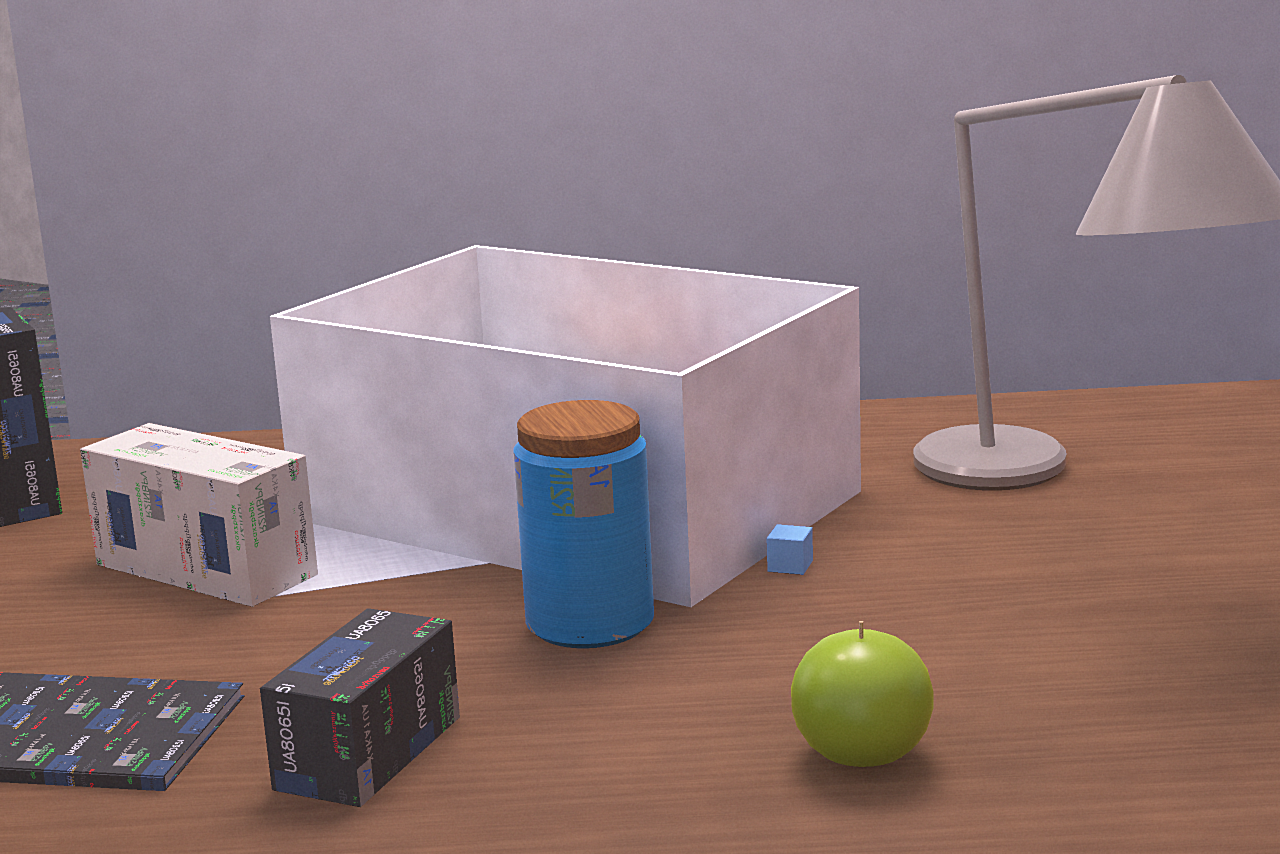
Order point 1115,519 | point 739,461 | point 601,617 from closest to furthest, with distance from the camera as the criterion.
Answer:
point 601,617 → point 739,461 → point 1115,519

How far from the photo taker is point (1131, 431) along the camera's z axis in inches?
65.46

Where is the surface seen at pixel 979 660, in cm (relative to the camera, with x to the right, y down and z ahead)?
(22.1, 15.2, 124.7)

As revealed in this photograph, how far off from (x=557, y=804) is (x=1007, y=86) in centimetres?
109.6

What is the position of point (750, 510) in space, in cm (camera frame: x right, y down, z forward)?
(8.1, 6.1, 140.1)

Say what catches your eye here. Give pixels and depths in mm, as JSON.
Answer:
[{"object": "box", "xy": [360, 706], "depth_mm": 1091}]

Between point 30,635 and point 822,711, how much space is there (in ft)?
1.960

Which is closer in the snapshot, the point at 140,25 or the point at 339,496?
the point at 339,496

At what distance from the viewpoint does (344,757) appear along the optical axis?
3.589 ft

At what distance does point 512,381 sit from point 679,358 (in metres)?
0.261

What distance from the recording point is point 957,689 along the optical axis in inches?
47.60

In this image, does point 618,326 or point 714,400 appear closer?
point 714,400

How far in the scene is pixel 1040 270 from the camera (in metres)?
2.000

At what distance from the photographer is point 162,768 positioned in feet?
3.731

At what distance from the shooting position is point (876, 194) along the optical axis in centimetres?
197.1

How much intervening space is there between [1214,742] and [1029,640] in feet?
0.559

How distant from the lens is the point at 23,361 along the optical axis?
154.1 cm

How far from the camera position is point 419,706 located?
1.154m
